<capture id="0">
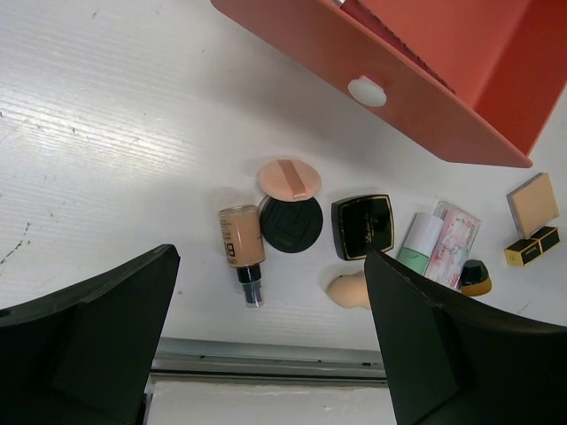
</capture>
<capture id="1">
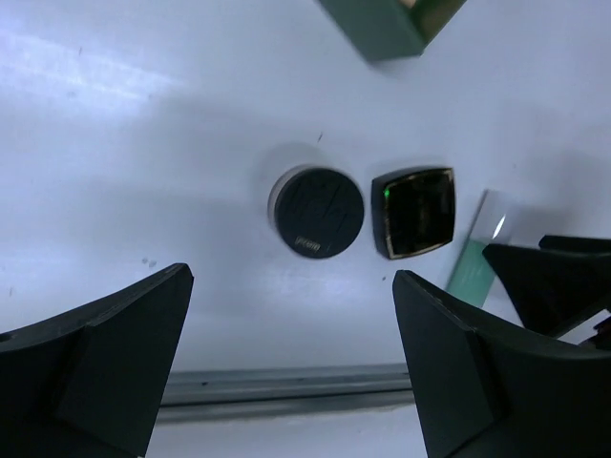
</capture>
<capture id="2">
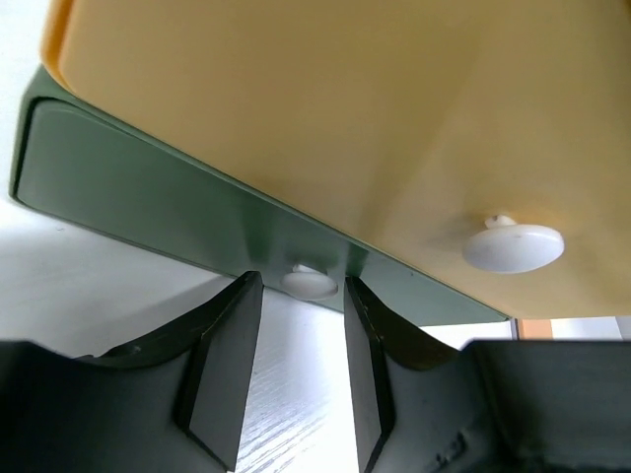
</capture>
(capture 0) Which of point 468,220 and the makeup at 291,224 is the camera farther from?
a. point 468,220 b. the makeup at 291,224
a
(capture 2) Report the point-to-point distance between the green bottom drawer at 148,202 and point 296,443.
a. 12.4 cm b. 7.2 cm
a
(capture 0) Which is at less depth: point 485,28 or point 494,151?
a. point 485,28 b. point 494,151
b
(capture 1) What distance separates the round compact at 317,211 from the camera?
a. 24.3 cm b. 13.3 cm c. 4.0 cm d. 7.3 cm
a
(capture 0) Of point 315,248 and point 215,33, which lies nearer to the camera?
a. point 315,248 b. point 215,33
b
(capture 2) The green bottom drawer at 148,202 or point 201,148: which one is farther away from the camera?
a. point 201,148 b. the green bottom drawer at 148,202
b
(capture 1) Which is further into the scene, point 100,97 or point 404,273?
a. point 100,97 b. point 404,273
a
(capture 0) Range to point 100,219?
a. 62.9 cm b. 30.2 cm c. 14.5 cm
b
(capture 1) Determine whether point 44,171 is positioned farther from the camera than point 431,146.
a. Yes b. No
b
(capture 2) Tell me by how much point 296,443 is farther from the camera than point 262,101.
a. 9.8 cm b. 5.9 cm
a
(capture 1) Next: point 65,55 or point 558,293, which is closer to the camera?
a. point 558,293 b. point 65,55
b
